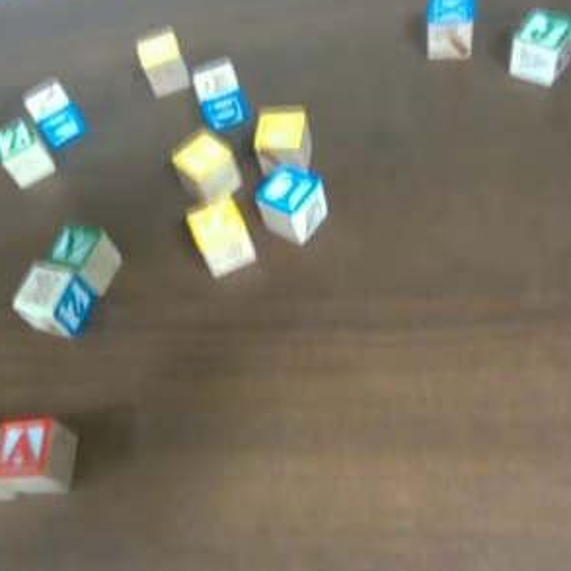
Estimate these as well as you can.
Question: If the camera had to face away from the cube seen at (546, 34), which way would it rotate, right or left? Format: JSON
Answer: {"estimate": "left"}

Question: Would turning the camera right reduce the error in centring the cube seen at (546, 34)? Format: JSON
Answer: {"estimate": "yes"}

